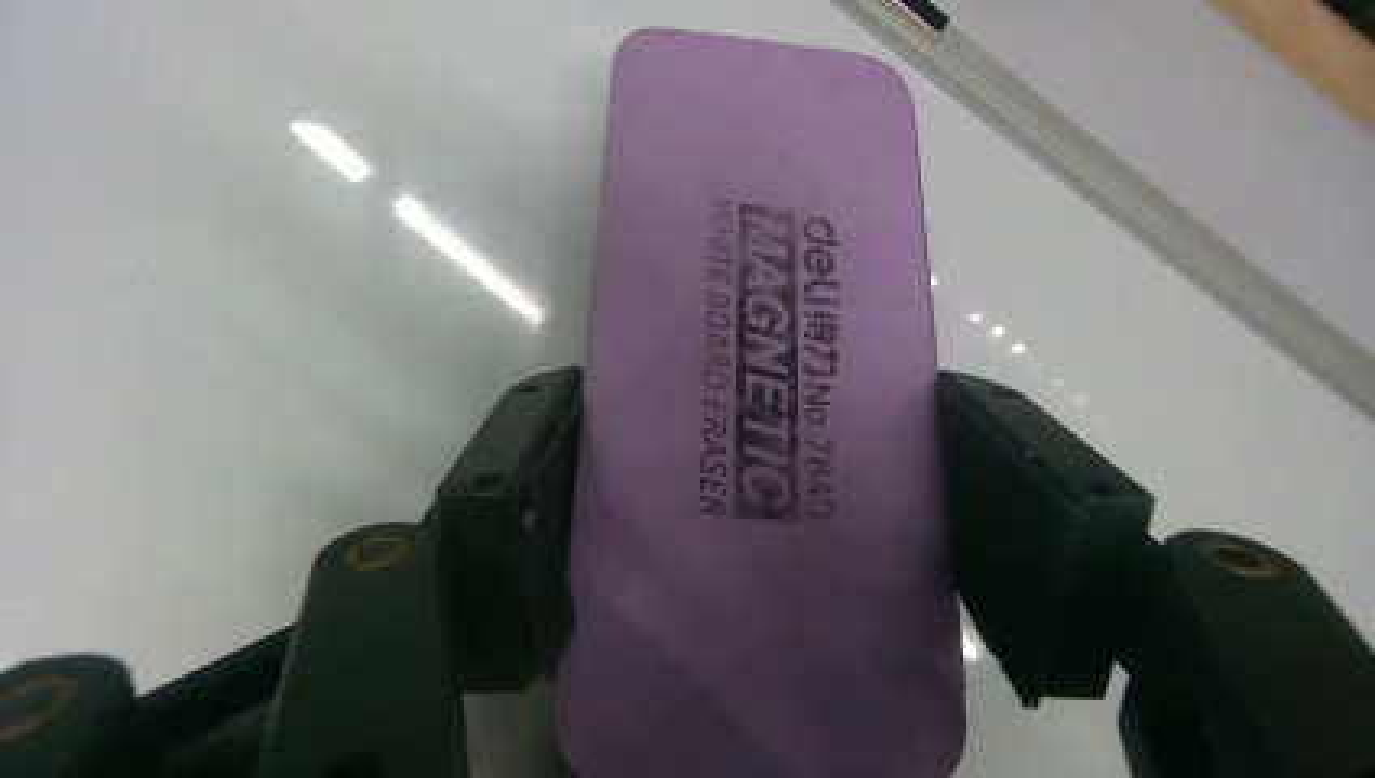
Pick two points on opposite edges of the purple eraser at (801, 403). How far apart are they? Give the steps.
Physical span: about 4.2 cm
Edges: (585, 403), (932, 403)
Span in pixels = 932 - 585 = 347 px
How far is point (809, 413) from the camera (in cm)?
8.4
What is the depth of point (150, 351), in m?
0.104
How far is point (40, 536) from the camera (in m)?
0.093
